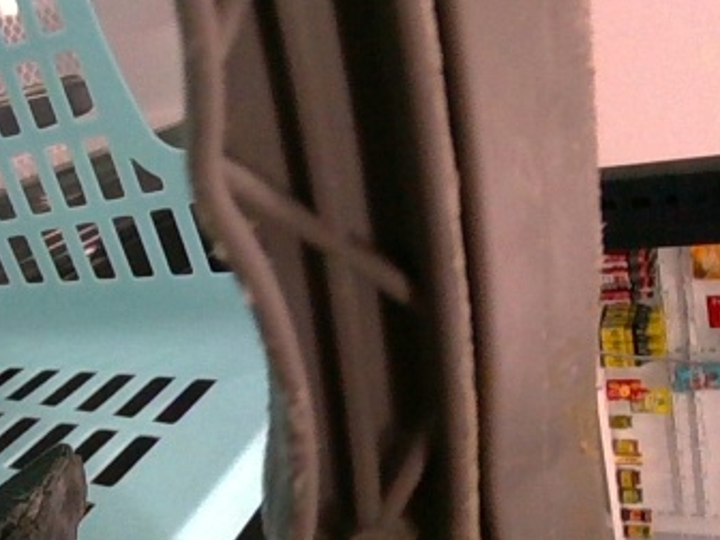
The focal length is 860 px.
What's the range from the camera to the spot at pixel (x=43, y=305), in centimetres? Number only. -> 30.5
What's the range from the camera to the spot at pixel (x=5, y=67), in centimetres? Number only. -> 27.0
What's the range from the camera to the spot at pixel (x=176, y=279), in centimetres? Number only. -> 28.2
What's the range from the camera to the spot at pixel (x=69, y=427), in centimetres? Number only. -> 25.3
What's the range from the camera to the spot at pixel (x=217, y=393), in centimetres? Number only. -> 25.7
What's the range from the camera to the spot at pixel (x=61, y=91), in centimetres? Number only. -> 27.0
